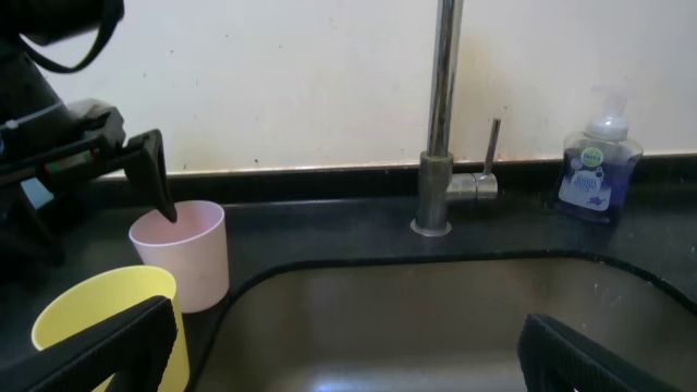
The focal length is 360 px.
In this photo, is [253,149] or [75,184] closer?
[75,184]

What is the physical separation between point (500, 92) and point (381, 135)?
15.7 cm

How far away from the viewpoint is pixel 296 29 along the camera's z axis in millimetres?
410

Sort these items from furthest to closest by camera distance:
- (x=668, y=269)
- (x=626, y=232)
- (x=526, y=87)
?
(x=526, y=87), (x=626, y=232), (x=668, y=269)

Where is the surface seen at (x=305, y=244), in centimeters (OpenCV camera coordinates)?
(-4.6, 5.0, 39.7)

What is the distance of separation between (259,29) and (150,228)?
252 mm

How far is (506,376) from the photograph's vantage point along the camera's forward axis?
280 mm

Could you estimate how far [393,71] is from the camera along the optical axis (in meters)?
0.431

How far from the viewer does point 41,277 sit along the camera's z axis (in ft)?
1.228

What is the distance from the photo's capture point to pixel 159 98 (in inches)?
17.48

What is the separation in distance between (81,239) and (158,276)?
27.3 cm

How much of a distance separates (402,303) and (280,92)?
0.287m

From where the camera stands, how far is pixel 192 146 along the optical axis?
1.547 ft

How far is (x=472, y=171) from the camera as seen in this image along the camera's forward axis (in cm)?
46.9

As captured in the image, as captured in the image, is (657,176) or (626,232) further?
(657,176)

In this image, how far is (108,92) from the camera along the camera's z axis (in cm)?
44.1

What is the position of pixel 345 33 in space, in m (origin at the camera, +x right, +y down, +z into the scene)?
(-0.001, -0.193, 0.412)
